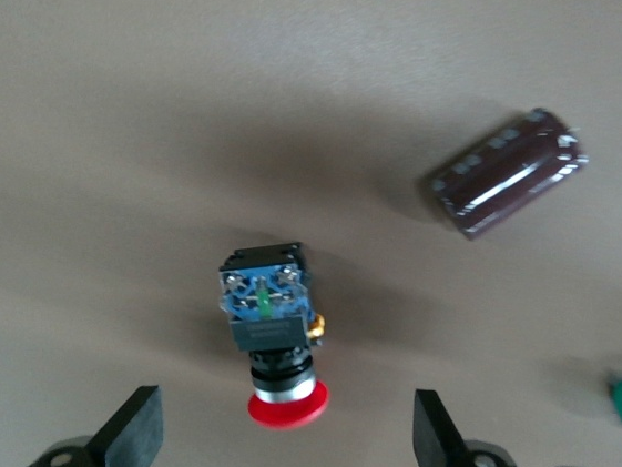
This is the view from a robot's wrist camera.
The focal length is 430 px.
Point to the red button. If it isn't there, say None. (x=272, y=328)
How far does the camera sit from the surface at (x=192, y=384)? 0.226 meters
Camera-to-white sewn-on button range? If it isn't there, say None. None
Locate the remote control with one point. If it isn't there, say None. None
